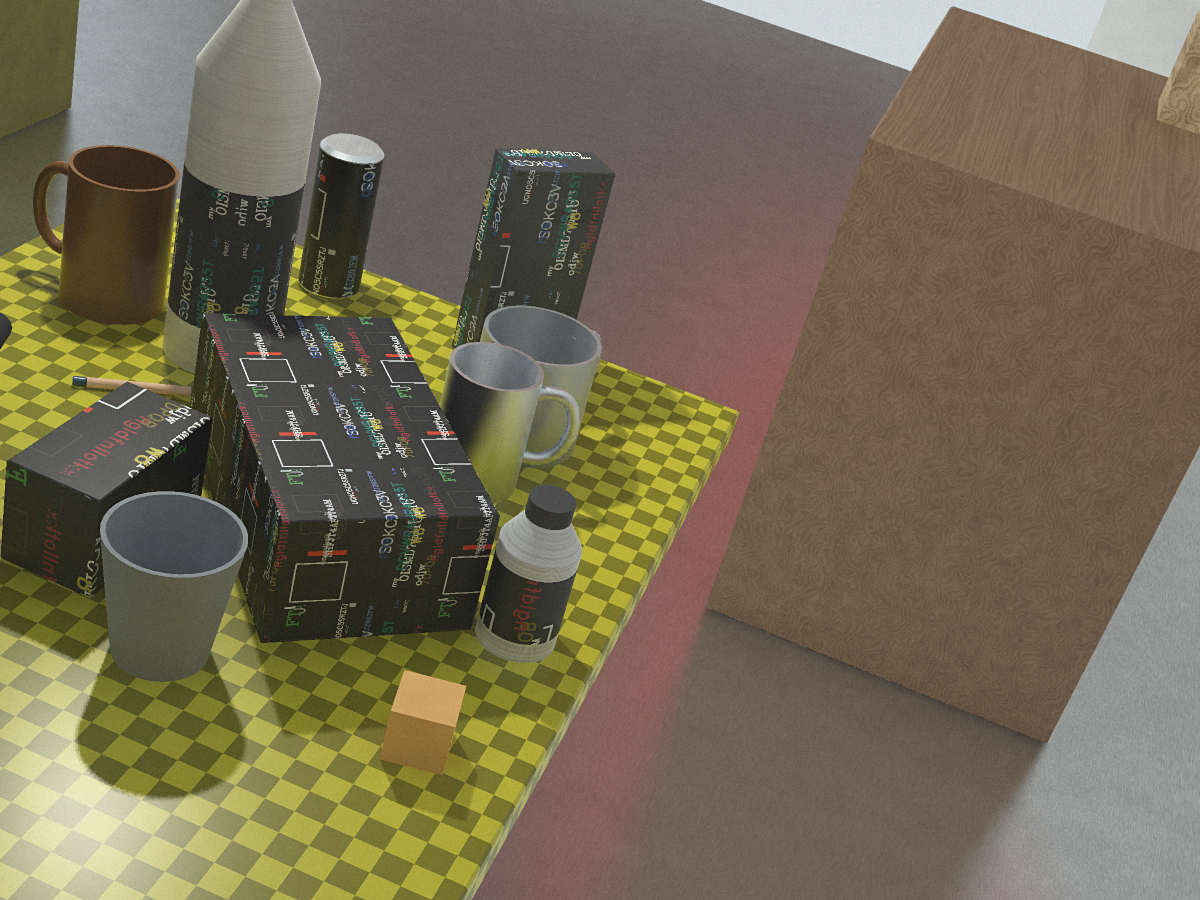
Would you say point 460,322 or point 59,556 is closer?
point 59,556

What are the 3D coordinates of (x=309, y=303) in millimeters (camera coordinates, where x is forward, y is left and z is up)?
(1368, 246, 124)

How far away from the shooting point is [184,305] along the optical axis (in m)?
1.207

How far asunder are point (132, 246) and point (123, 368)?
3.77 inches

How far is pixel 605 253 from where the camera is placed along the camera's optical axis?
3515 mm

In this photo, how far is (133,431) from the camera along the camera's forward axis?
1015 millimetres

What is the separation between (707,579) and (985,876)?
2.135 feet

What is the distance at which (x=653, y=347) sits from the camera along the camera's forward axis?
319.0 centimetres

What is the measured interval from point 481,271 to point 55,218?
1.989 meters

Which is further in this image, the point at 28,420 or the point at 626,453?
the point at 626,453

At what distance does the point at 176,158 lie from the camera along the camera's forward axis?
339.3cm

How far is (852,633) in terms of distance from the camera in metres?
2.421

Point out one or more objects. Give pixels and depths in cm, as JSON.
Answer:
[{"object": "box", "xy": [534, 235], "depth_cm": 128.5}, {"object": "mug", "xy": [500, 412], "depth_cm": 113.4}]

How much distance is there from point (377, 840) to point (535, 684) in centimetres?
17.6

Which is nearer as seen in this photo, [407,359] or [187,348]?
[407,359]

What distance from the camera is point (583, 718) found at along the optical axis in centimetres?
220.0

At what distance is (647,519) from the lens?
121.2cm

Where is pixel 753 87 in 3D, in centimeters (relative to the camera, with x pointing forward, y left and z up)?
(478.0, -45.5, 107.4)
